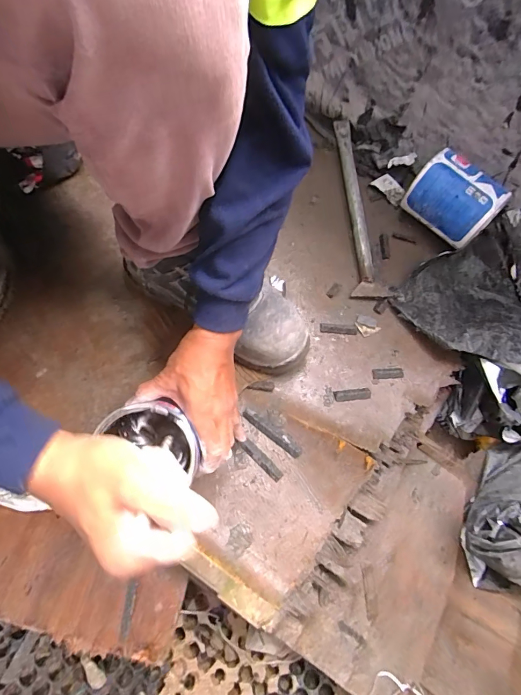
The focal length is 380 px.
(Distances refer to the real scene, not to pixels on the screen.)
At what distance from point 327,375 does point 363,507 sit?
0.18 m

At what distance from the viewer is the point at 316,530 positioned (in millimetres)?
465

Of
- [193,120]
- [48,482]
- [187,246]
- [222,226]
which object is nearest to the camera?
[193,120]

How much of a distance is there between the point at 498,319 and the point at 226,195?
437mm

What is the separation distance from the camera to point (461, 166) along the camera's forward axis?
568 millimetres

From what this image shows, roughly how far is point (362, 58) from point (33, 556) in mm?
845

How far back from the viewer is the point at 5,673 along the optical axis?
1.475ft

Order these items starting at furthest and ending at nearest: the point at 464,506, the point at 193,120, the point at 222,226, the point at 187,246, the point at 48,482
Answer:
the point at 464,506
the point at 187,246
the point at 222,226
the point at 48,482
the point at 193,120

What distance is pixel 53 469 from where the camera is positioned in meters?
0.24

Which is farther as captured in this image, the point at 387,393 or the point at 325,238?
the point at 325,238

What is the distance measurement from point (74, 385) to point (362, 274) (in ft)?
1.49

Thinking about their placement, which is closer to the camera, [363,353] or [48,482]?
[48,482]

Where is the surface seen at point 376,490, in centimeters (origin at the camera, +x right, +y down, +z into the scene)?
(15.4, 19.0, 51.0)

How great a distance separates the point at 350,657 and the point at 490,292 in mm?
519

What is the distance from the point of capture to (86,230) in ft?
2.07

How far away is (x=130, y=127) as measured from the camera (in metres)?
0.21

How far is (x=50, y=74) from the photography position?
18.4cm

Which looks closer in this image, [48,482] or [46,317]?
[48,482]

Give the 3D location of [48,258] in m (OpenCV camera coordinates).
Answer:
(-0.337, -0.142, 0.610)

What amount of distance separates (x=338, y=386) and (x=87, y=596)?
0.40m

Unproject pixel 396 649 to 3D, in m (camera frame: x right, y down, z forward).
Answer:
(0.160, 0.355, 0.451)

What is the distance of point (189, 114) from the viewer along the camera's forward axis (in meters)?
0.21

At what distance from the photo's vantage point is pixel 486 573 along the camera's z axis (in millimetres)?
477
